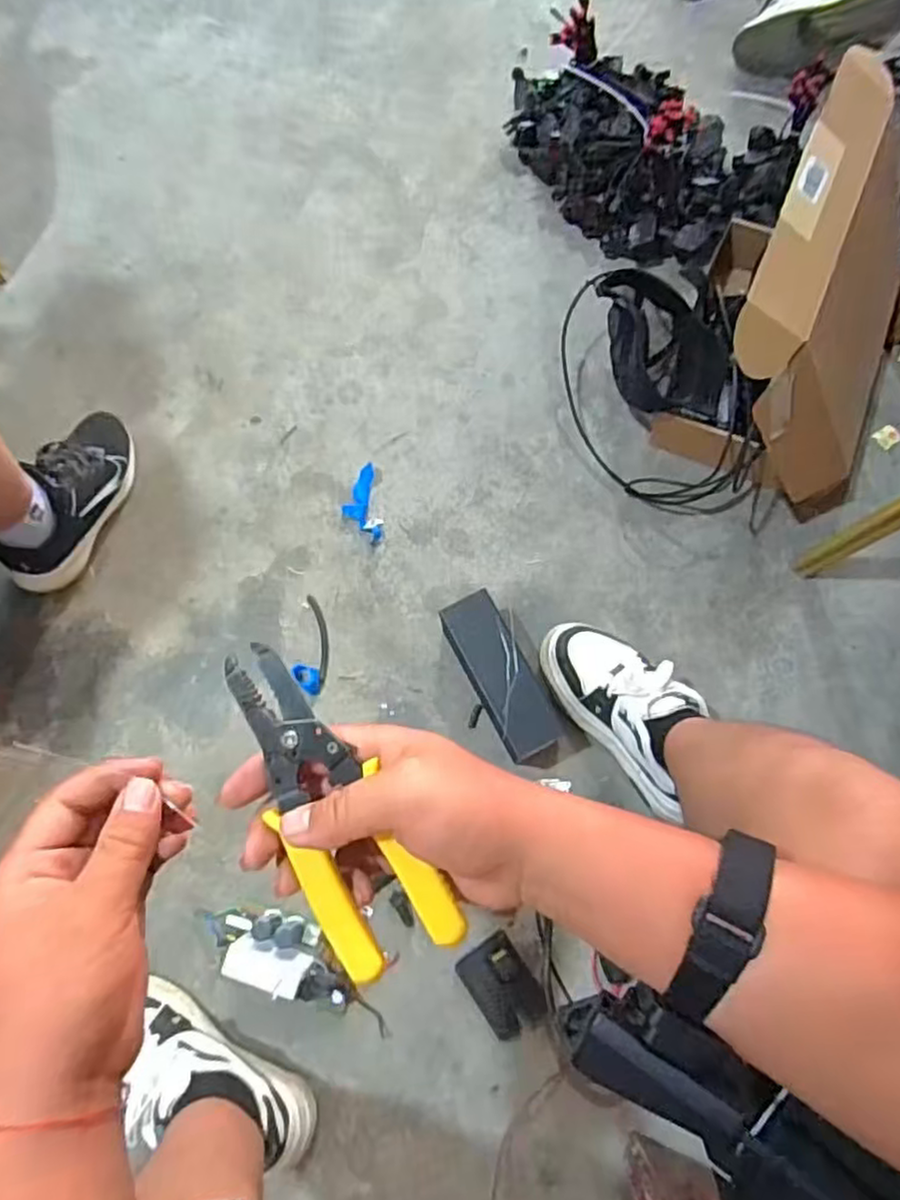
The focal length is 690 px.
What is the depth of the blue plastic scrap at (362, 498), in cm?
97.8
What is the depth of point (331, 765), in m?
0.321
